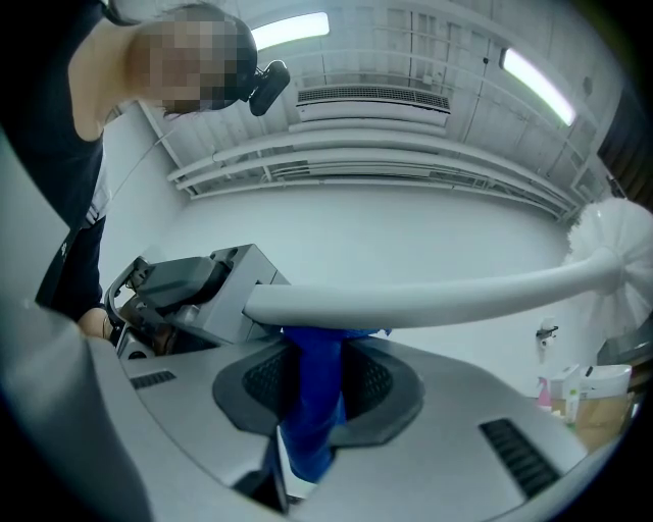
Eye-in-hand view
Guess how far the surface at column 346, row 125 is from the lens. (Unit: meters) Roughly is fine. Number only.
1.05
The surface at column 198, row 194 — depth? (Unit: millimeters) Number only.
1787
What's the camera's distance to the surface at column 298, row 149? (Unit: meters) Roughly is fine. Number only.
1.28
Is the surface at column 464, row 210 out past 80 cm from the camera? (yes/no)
yes
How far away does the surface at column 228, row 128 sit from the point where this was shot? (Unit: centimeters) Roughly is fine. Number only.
126
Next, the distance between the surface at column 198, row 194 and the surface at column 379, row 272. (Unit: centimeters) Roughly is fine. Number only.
256
